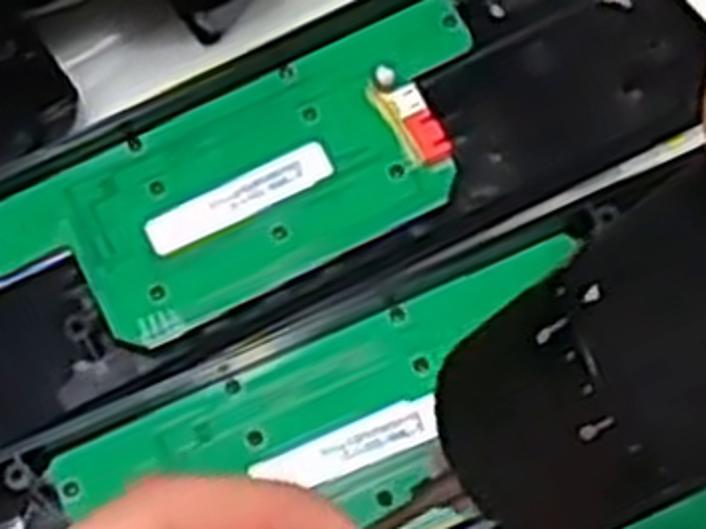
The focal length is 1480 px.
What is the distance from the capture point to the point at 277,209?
37.8 centimetres

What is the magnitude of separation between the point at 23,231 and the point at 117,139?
0.035 metres

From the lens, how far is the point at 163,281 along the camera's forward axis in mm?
370

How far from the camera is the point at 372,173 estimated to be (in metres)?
0.379

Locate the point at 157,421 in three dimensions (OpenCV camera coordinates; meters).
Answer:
(-0.048, 0.038, 0.359)

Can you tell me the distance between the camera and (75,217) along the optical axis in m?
0.378

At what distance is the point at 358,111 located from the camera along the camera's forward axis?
15.10 inches

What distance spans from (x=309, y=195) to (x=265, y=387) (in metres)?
0.053

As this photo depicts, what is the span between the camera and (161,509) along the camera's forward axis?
0.791ft

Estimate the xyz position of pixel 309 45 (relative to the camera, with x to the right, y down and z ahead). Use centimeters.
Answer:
(-1.2, -5.8, 39.5)

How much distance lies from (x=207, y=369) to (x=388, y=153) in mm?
72

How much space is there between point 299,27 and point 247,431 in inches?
4.56

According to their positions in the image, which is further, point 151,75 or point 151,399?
point 151,75

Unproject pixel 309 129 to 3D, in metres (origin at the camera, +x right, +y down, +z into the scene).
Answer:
(-0.011, -0.035, 0.384)

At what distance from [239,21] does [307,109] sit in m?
0.040

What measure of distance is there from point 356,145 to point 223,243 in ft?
0.139

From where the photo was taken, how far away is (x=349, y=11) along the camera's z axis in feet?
1.302

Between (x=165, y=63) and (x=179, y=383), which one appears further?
(x=165, y=63)

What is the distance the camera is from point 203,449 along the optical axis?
354 mm

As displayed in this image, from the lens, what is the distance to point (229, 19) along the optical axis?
1.334 ft
